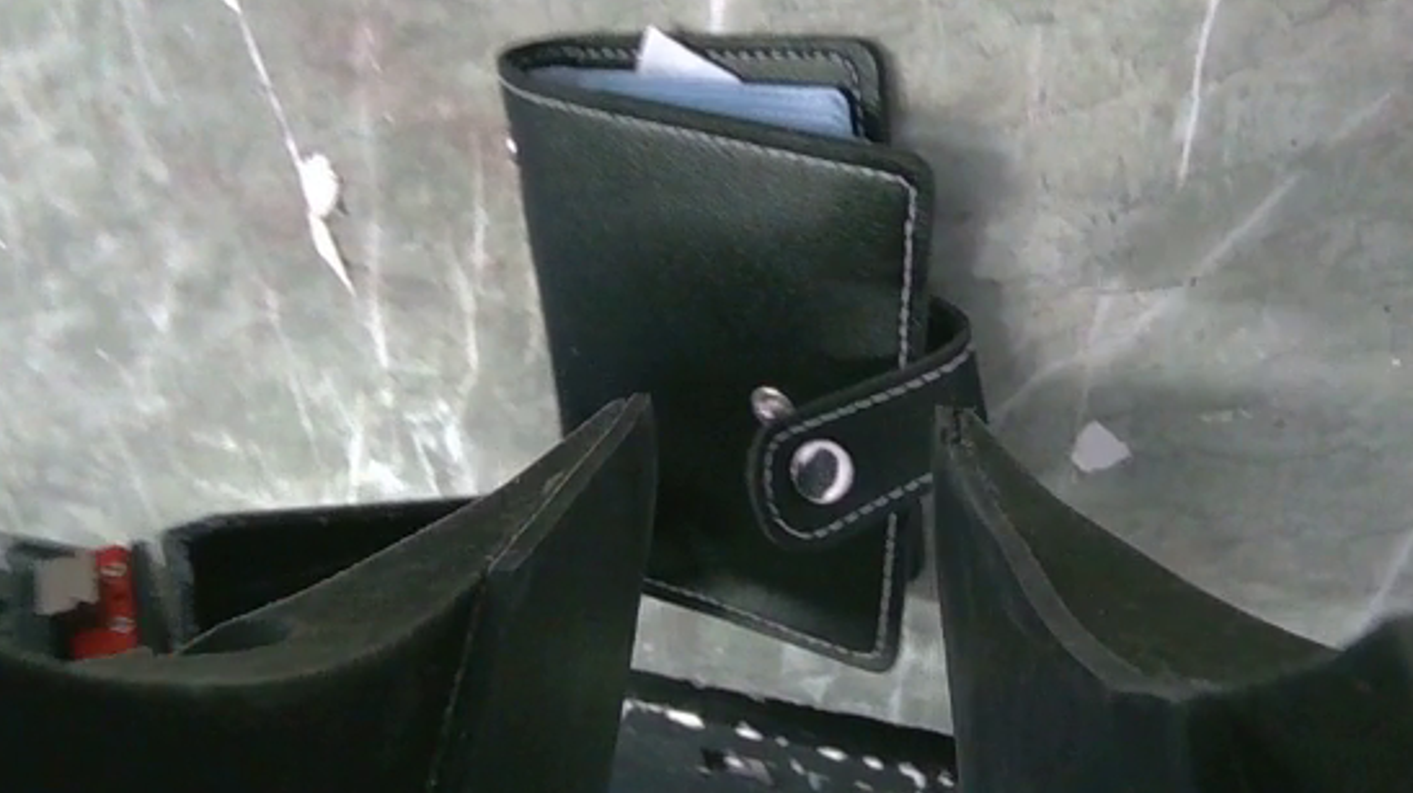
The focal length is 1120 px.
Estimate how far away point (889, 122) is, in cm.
17.7
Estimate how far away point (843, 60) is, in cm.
17.4
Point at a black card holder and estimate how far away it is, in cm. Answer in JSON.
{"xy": [729, 233], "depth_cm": 17.8}
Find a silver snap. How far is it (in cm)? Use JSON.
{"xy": [820, 486], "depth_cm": 17.3}
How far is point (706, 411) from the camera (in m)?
0.20
